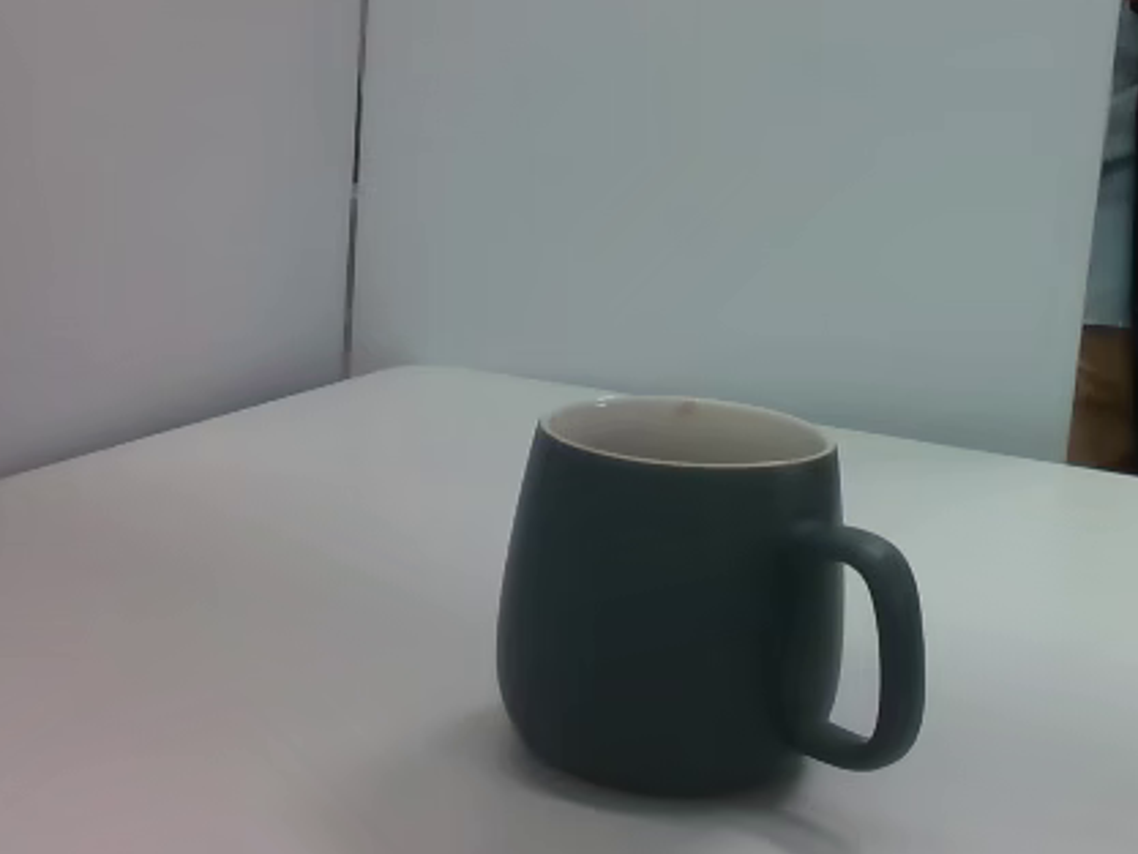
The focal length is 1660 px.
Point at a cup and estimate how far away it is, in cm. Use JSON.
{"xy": [669, 628], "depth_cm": 41.1}
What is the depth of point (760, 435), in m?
0.483
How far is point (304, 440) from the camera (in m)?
0.749
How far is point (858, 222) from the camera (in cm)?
86.4
